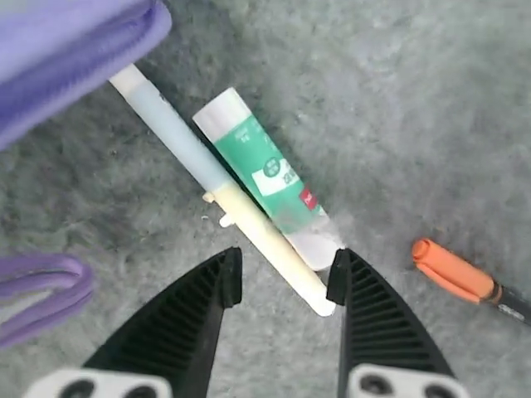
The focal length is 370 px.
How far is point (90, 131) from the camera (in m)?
0.156
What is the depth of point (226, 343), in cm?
18.8
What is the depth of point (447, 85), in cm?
16.4
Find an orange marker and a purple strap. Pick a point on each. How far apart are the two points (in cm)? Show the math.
Orange marker: at (452, 269), depth: about 17.3 cm
Purple strap: at (63, 299), depth: about 16.9 cm
Gap in the image plane: about 17.7 cm
Depth gap = 17.3 - 16.9 = 0.4 cm
Straight-line distance = sqrt(gap in the image plane^2 + depth gap^2) = sqrt(17.7^2 + 0.4^2) = 17.7 cm
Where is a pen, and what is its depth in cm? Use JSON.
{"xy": [207, 177], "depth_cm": 15.6}
